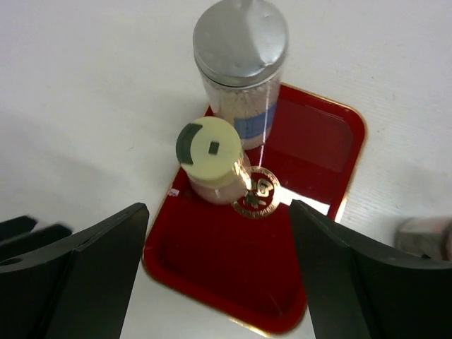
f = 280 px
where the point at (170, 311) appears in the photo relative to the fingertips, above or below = below
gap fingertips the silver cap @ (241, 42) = 97 mm
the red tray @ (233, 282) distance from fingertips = 158 mm
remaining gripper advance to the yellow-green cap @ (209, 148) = 58 mm
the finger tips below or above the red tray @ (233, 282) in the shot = above
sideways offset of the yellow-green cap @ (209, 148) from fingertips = 7 mm to the left
